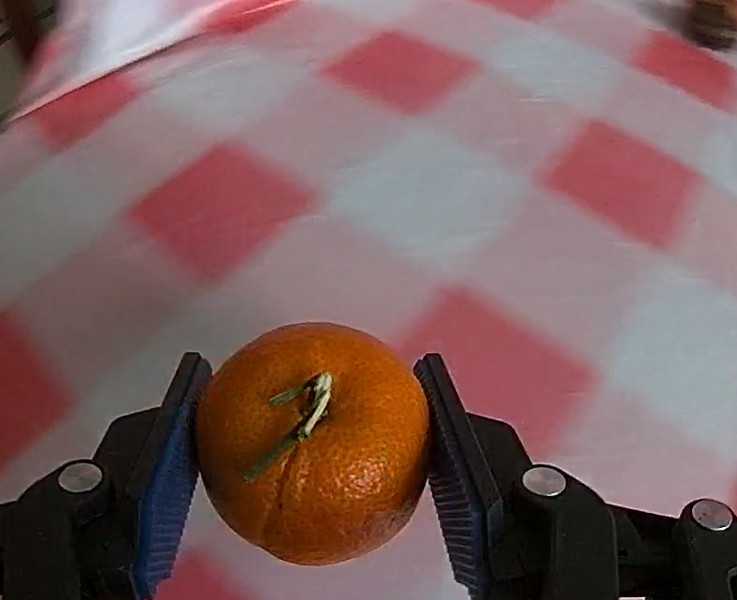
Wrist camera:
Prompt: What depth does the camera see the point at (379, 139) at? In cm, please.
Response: Roughly 22.1 cm

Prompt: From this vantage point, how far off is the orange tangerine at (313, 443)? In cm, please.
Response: Roughly 8.7 cm

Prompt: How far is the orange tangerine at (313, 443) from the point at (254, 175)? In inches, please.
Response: Roughly 5.8 in

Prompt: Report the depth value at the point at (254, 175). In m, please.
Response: Roughly 0.212 m

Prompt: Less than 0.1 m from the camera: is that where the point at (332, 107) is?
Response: No

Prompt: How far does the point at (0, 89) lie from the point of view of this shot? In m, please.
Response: Roughly 1.435 m

